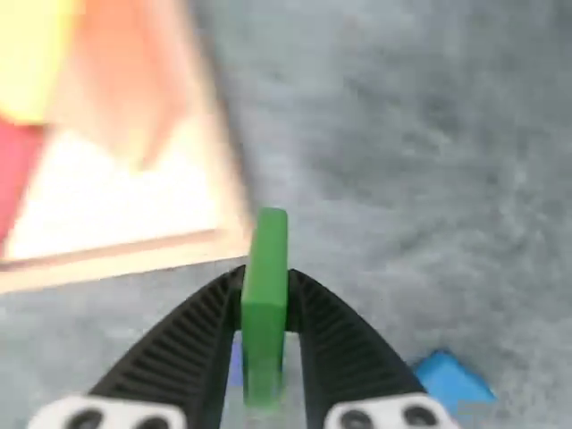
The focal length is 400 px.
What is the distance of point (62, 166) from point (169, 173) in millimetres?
41

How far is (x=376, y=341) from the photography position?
0.309 ft

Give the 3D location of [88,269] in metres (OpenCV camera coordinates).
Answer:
(-0.078, 0.024, 0.165)

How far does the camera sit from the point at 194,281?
175mm

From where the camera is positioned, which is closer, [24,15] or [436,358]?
[24,15]

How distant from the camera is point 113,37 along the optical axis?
0.13m

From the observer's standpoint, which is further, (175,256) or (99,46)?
(175,256)

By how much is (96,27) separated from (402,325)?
16.3 centimetres

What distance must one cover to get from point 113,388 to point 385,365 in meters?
0.06

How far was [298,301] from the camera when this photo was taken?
11.1cm

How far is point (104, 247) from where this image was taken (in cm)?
16.7

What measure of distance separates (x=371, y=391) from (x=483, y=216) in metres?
0.10

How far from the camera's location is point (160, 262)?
161 millimetres

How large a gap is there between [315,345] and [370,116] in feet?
0.28

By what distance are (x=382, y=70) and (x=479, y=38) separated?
3.2 centimetres

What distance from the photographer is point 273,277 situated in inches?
4.12

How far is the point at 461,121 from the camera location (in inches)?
5.70

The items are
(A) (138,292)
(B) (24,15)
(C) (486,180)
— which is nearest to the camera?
(B) (24,15)

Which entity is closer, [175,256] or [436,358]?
[175,256]

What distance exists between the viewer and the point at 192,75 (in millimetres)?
135

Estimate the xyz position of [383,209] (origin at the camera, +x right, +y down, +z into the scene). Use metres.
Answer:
(0.040, 0.000, 0.159)

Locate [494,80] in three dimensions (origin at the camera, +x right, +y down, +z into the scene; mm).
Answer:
(73, -44, 139)

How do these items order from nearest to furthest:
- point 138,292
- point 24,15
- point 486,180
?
point 24,15, point 486,180, point 138,292
